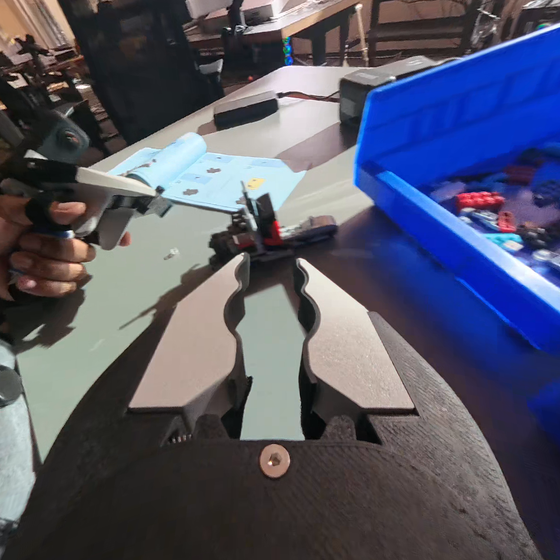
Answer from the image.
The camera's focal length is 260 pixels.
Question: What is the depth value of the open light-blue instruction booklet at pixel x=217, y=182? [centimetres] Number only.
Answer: 37.4

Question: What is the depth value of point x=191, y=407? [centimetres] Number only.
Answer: 6.3

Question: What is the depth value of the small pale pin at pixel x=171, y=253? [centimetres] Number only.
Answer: 29.3

